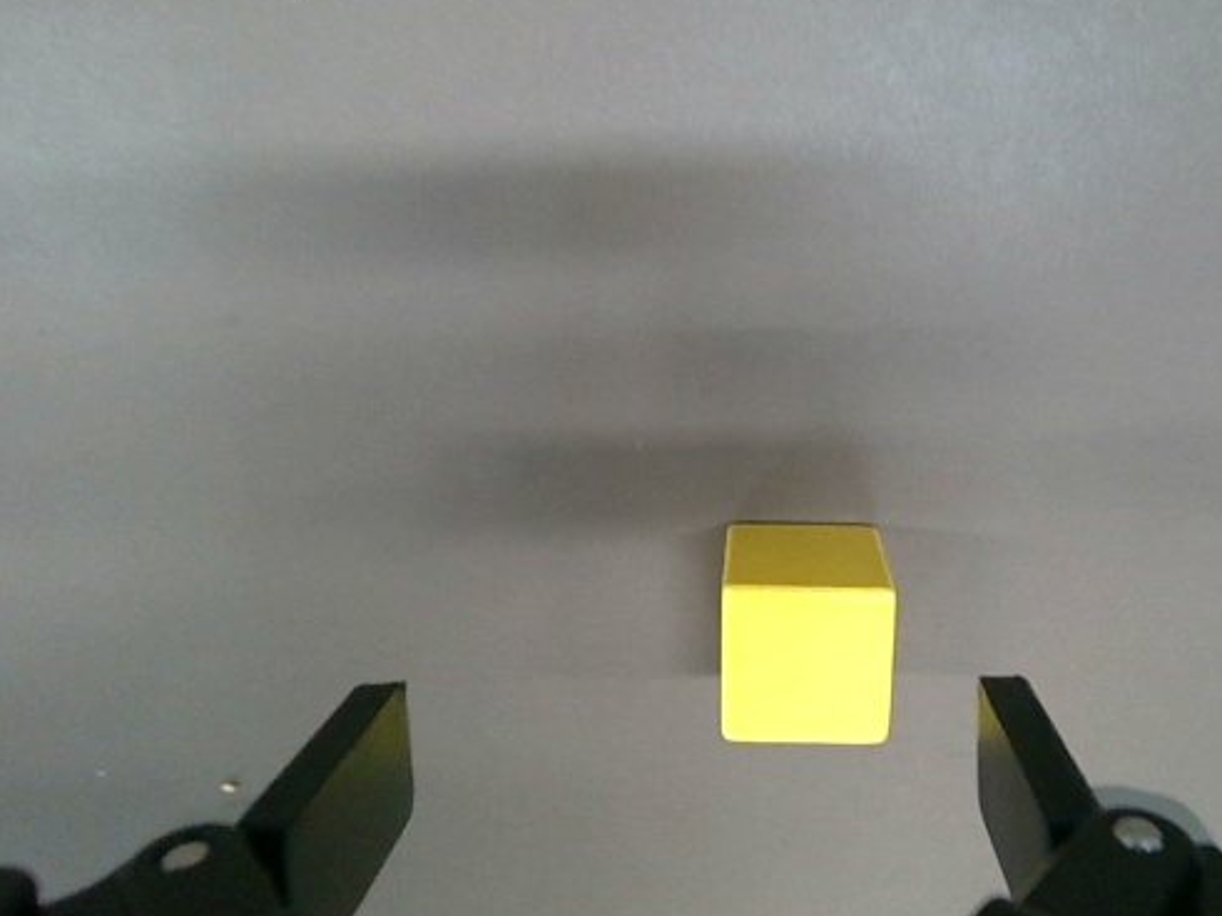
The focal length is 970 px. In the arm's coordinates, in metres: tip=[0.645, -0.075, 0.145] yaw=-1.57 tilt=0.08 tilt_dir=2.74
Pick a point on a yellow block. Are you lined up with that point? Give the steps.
Yellow block: at (810, 591)
Where the gripper would land: (733, 443)
Gap right in the picture: about 0.023 m
Gap up in the picture: about -0.030 m
Picture right, in the arm's axes = (cos(yaw), sin(yaw)) = (cos(-1.57), sin(-1.57)) = (0.001, -1.000)
Picture up, in the arm's axes = (-sin(yaw), cos(yaw)) = (1.000, 0.001)
Move = gap right * picture right + gap up * picture up = 0.023 * (0.001, -1.000) + (-0.030) * (1.000, 0.001) = (-0.030, -0.023) m
Target = tip + move = (0.645, -0.075) + (-0.030, -0.023) = (0.615, -0.098) m
Distance to move = sqrt((-0.030)^2 + (-0.023)^2) = 0.038 m
Lined up (within 0.02 m)? 0.038 >= 0.02, so no
